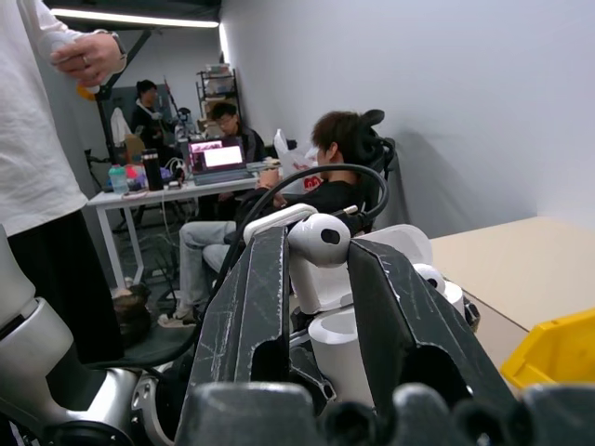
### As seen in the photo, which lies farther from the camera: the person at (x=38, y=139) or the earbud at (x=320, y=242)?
My answer is the person.

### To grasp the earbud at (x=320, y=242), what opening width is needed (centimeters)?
1.6 cm or so.

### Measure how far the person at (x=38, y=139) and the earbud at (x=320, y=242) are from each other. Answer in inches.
I get 35.1 in.

